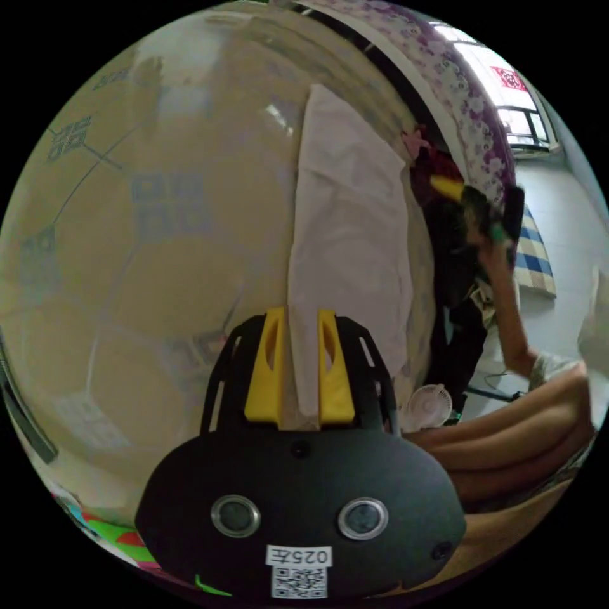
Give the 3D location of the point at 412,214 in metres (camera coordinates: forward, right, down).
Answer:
(0.488, 0.355, -0.327)

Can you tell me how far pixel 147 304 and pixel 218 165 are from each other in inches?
5.96

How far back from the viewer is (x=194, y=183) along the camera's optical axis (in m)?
0.123

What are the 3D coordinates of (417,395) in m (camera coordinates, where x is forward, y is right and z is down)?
(0.630, 0.474, 0.362)

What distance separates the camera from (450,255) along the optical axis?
0.648 m

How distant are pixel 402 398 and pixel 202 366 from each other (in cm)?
66.6

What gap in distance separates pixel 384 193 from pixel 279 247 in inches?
12.32

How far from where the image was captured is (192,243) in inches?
5.24

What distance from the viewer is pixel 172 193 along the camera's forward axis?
11.2cm

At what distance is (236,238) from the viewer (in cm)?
15.9

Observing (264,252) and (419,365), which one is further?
(419,365)

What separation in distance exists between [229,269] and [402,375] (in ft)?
1.918

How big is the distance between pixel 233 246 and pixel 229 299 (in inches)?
2.02

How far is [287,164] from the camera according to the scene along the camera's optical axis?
18.3 cm

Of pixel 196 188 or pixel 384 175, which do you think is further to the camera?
pixel 384 175

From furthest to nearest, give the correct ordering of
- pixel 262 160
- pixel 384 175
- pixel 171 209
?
1. pixel 384 175
2. pixel 262 160
3. pixel 171 209

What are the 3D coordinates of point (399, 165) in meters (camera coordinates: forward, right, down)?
(0.368, 0.266, -0.417)

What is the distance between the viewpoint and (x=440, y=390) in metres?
0.581

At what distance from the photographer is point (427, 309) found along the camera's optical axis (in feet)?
2.049

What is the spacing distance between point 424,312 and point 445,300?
0.719ft

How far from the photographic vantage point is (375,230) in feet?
0.998

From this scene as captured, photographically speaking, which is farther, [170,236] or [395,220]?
[395,220]

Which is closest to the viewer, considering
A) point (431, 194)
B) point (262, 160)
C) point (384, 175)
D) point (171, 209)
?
point (171, 209)
